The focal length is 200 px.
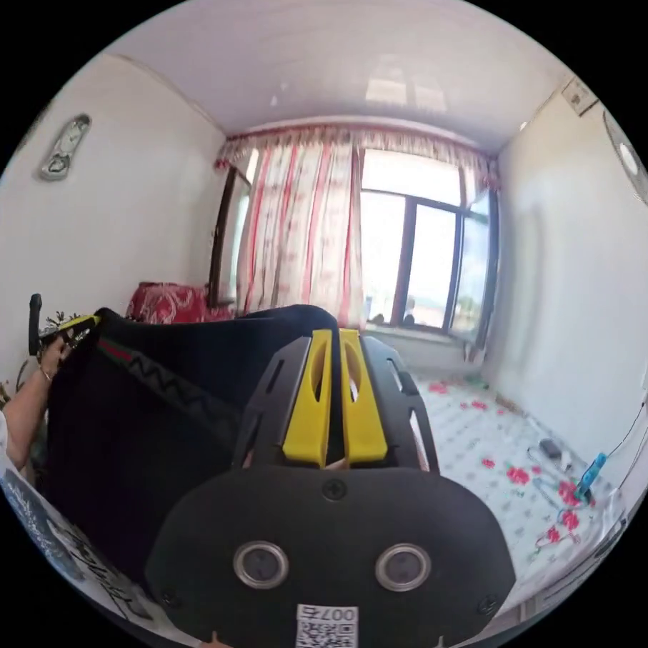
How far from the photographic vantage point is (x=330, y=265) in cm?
206.4

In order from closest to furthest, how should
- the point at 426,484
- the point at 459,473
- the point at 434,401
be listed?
the point at 426,484
the point at 459,473
the point at 434,401

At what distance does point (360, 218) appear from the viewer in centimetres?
195.7

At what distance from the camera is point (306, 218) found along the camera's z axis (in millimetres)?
2047

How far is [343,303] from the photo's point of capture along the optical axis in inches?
82.52

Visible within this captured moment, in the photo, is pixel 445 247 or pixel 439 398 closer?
pixel 439 398

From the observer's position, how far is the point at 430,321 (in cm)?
206.7

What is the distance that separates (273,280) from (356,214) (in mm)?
1160

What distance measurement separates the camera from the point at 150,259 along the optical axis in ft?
4.33

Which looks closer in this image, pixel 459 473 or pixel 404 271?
pixel 459 473

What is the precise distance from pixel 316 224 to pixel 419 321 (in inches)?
60.81

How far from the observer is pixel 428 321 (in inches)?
81.63

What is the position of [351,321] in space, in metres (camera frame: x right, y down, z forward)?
(0.287, -0.030, 2.099)

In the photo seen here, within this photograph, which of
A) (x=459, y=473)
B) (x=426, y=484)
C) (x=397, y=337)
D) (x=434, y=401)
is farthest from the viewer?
(x=397, y=337)

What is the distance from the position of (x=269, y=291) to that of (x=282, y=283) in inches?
7.35

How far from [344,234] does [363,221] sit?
308mm

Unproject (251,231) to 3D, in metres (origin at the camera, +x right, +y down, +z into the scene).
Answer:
(-0.885, -1.138, 2.215)

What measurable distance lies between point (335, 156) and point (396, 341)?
218.3 cm

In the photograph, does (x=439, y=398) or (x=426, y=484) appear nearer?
(x=426, y=484)

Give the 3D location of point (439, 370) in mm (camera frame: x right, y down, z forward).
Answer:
(1194, 467, 1828)

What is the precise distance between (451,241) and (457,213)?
359 mm

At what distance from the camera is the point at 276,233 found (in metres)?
2.15

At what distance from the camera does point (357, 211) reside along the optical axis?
193.3 centimetres
